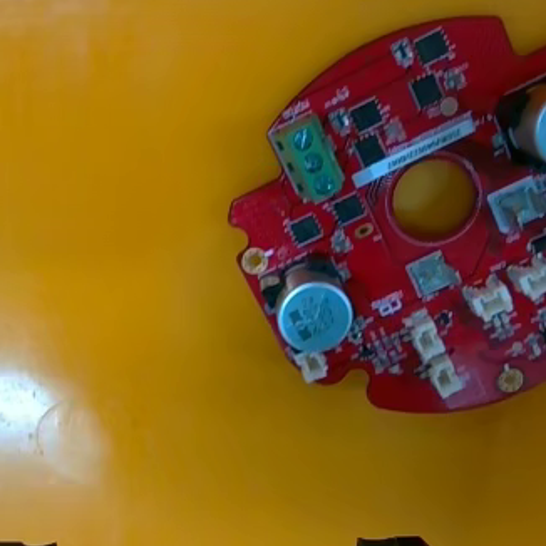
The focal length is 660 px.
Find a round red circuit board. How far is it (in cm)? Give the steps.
Location: (431, 220)
Opposite edges: (431, 22), (431, 411)
Size in the image = 411 − 22 = 389 px
Real size ≈ 8.9 cm
Distance from the camera = focal length × real size / size in the image = 660 × 8.9 / 389 = 15.1 cm
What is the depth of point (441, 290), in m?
0.149
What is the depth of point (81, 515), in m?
0.196
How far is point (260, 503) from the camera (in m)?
0.196
